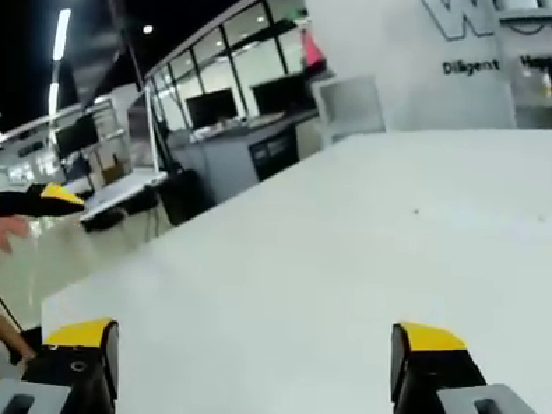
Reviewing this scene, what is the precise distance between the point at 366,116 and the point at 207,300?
1.671 meters

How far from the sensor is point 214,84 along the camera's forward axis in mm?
4342

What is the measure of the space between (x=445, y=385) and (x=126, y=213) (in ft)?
13.308

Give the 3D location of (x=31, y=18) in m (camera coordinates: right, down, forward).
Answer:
(-2.618, -1.978, 1.853)

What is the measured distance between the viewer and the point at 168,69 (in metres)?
4.751

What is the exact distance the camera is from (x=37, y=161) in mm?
4012

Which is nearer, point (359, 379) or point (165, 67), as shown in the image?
point (359, 379)

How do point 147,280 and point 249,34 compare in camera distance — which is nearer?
point 147,280

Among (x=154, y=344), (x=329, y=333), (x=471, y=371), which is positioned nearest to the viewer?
(x=471, y=371)

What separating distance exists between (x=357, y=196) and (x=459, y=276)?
0.317 m

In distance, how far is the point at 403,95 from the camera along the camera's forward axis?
212.8cm

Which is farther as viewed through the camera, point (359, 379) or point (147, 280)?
point (147, 280)

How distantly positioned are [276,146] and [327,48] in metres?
0.992

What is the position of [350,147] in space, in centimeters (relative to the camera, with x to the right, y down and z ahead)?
(25.4, -19.8, 97.2)

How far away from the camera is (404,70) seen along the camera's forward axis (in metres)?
2.027

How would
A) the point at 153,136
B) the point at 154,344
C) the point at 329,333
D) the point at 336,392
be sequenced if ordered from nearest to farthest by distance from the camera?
the point at 336,392 → the point at 329,333 → the point at 154,344 → the point at 153,136

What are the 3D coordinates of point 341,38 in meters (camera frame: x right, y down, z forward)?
(0.581, -1.405, 2.164)

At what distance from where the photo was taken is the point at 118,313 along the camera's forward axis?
0.389 m

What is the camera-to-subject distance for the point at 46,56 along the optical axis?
9.044 ft

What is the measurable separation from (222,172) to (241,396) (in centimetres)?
227.5

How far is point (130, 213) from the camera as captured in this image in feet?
11.802

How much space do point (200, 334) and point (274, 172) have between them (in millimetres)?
2090

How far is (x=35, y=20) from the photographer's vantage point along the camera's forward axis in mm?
1923
